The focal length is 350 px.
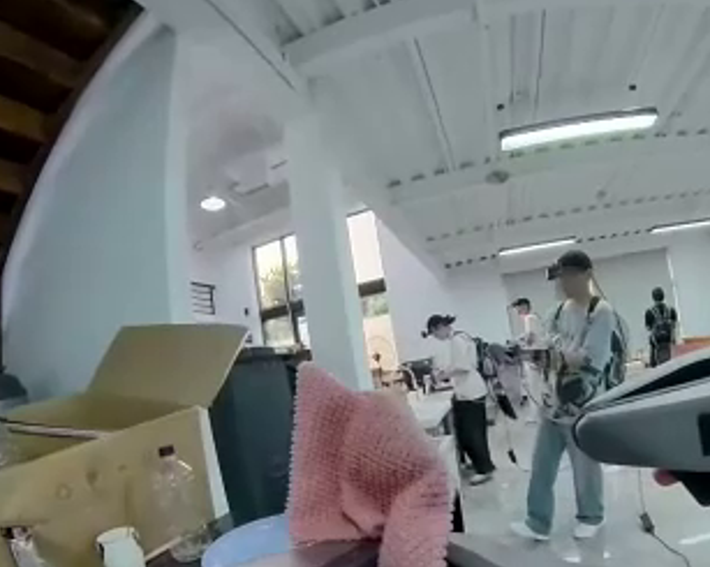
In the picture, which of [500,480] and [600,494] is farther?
[500,480]

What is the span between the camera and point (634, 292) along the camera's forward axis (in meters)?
3.990

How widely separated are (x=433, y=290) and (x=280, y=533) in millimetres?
3956

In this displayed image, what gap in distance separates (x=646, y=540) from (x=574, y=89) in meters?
2.930

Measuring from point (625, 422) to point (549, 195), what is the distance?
4460 mm

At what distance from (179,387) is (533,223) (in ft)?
15.379

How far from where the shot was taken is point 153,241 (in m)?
1.130

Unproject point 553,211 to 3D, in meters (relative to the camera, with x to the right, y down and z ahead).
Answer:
(2.603, -1.063, 4.328)

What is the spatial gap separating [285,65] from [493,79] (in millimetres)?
1307

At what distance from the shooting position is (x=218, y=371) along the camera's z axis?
33.17 inches

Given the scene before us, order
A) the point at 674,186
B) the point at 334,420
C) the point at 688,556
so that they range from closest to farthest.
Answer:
the point at 334,420 < the point at 688,556 < the point at 674,186

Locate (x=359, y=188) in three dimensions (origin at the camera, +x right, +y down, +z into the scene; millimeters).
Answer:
(29, -748, 2815)

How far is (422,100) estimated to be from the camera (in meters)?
2.326

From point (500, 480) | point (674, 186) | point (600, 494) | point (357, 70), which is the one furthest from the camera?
point (674, 186)

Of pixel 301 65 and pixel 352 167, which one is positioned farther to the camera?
pixel 352 167

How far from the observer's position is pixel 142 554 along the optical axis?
18.33 inches

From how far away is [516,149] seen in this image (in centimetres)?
297.8

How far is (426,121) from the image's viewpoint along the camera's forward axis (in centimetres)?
254.6

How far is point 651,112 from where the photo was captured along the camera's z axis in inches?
73.96

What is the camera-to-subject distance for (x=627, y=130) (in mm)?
2613

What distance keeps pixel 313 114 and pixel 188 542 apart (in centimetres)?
206.5

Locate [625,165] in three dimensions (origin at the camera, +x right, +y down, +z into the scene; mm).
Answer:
(2803, -1423, 3162)

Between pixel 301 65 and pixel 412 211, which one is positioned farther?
pixel 412 211
